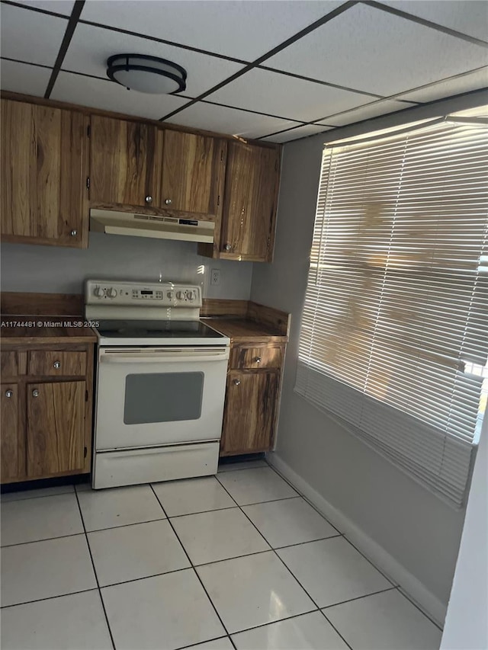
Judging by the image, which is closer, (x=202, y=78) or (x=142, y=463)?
(x=202, y=78)

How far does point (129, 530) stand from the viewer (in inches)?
95.0

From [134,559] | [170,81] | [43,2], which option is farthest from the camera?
[134,559]

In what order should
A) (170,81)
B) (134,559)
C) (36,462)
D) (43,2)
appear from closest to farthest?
(43,2), (170,81), (134,559), (36,462)

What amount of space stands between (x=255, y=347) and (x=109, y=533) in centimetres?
135

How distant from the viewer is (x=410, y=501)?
2166 millimetres

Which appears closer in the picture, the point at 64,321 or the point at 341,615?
the point at 341,615

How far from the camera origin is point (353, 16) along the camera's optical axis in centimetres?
134

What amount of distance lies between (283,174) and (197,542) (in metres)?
2.34

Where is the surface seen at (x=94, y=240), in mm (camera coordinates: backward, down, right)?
(-3100, -554, -975)

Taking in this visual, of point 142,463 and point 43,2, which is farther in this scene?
point 142,463

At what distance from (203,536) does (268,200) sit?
7.03 ft

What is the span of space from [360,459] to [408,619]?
2.39 feet

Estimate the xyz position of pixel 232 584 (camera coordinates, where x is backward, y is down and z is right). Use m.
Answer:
(-2.11, 1.16, -0.05)

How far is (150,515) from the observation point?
2568 millimetres

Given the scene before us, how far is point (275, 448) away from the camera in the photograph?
3273 millimetres

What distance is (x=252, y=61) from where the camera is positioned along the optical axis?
1.73m

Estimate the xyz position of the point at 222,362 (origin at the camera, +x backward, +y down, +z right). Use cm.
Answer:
(-292, 23, -13)

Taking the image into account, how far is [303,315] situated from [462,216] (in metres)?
1.25

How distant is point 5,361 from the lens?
2.45 metres

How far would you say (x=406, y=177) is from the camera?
2188mm

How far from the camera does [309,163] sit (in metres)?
2.96

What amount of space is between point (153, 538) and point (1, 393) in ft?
3.56
